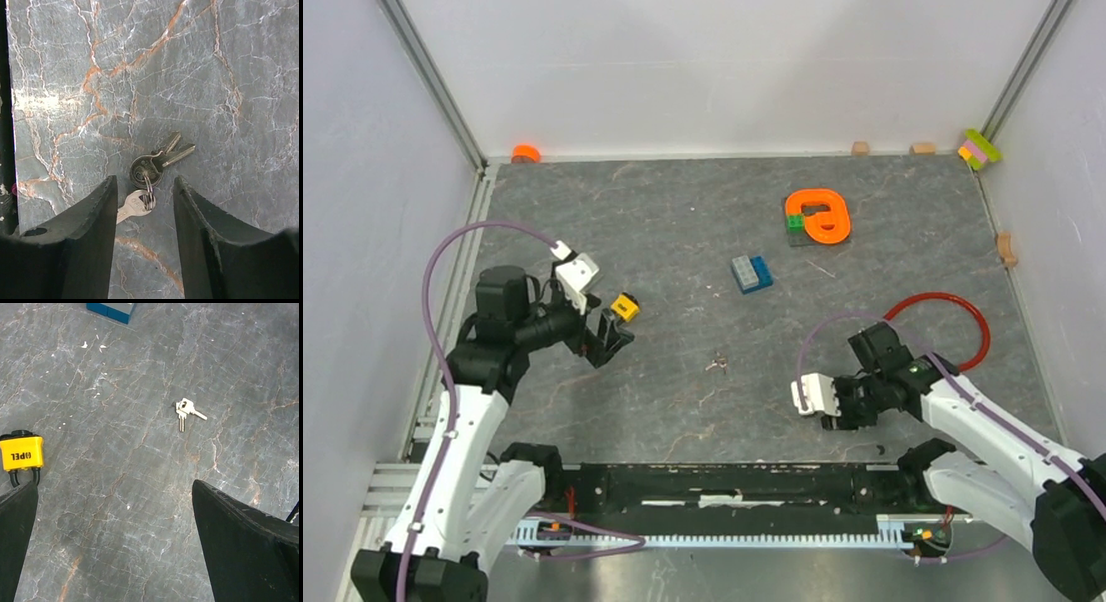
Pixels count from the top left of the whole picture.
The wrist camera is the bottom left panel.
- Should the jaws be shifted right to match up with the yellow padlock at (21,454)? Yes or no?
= no
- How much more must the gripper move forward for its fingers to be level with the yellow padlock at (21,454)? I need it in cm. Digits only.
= 11.4
